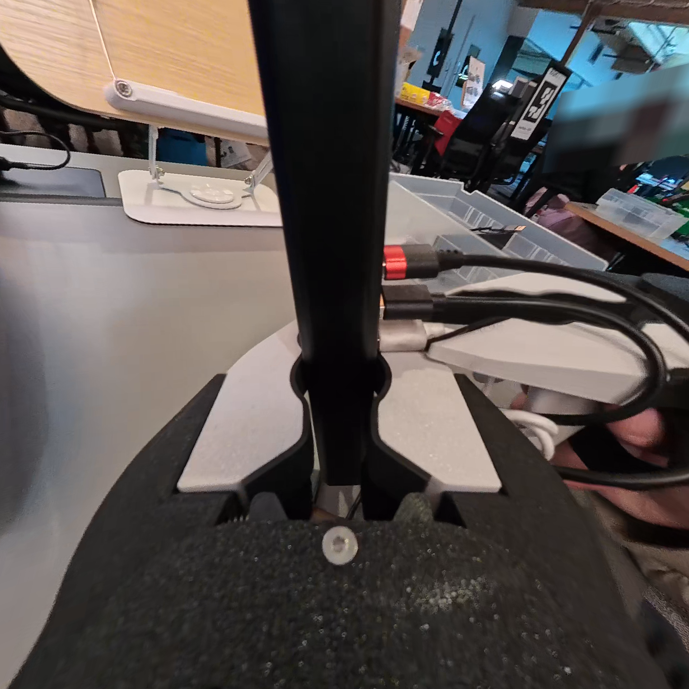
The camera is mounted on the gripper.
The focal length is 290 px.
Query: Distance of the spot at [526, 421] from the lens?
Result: roughly 10.9 cm
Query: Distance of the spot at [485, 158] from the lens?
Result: roughly 277.5 cm
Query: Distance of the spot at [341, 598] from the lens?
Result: roughly 4.3 cm
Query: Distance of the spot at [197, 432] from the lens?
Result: roughly 7.3 cm
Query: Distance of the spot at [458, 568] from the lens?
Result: roughly 4.6 cm
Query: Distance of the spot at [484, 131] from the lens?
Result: roughly 250.8 cm
